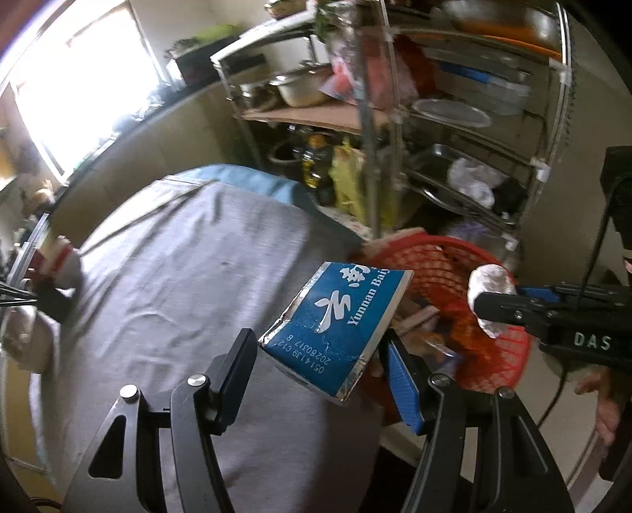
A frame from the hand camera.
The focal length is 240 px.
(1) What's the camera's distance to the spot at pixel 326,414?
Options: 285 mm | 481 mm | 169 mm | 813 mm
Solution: 169 mm
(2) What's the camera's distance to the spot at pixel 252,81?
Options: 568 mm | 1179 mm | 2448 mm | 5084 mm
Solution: 1179 mm
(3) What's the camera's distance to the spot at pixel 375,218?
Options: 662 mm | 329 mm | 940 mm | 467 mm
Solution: 662 mm
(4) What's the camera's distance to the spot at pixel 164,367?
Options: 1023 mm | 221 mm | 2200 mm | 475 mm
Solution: 221 mm
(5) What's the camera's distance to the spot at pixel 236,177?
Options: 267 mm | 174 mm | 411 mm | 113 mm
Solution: 411 mm
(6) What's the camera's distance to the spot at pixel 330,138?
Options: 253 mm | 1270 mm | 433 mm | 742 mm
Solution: 742 mm
